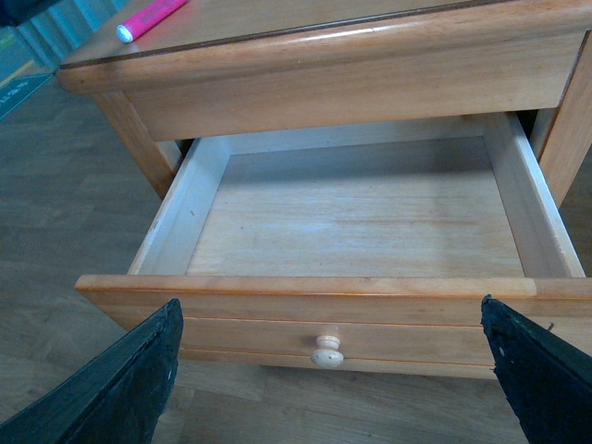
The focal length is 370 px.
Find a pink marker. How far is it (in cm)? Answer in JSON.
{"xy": [128, 32], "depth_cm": 30.8}
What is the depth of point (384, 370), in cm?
30.6
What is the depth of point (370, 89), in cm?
29.4
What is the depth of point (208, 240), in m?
0.421
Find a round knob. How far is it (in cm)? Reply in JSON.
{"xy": [326, 356], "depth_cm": 26.4}
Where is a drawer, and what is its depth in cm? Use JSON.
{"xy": [368, 235], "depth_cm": 38.5}
